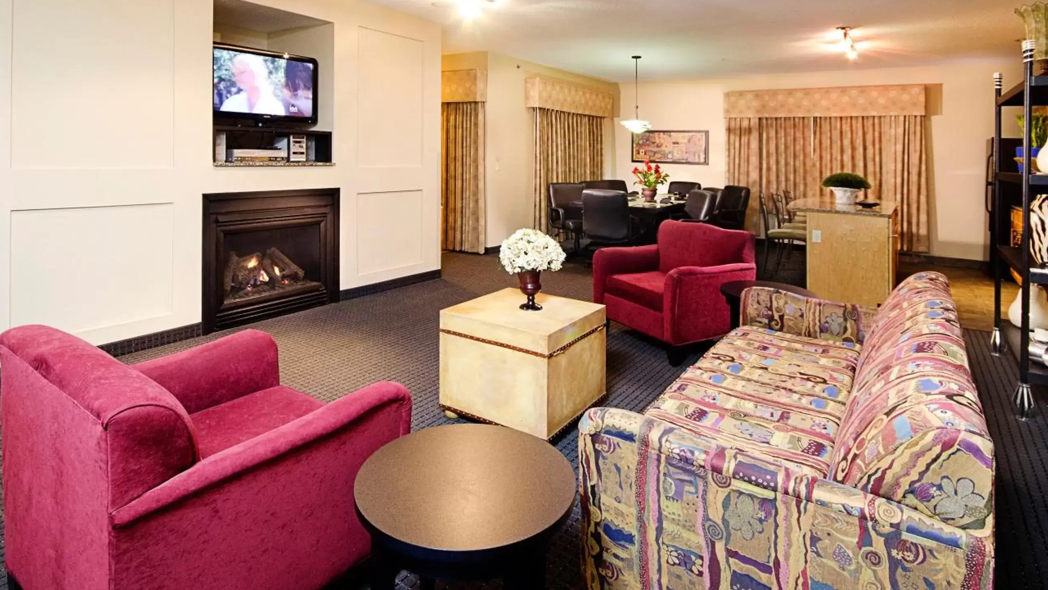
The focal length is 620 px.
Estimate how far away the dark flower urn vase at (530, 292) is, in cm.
294.3
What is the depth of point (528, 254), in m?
2.918
